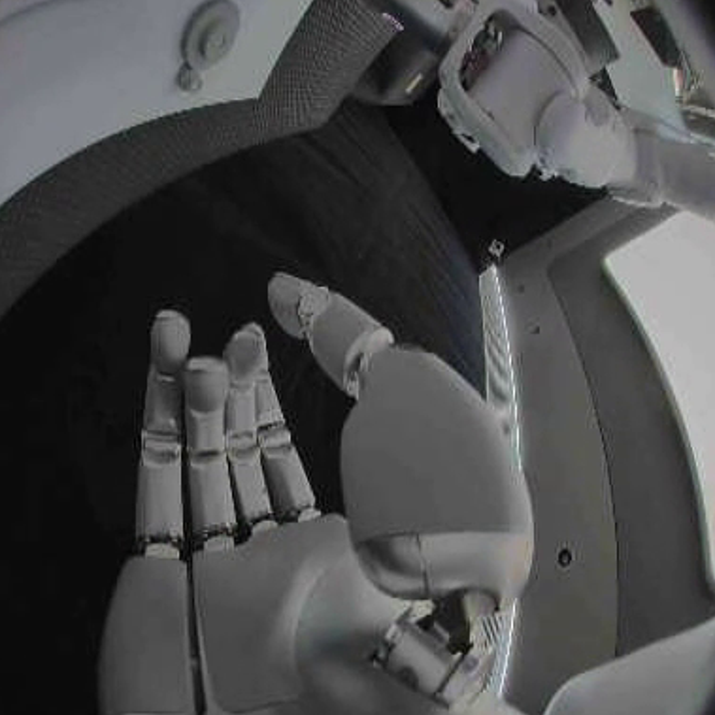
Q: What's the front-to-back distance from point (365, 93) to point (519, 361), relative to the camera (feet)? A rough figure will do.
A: 3 ft.
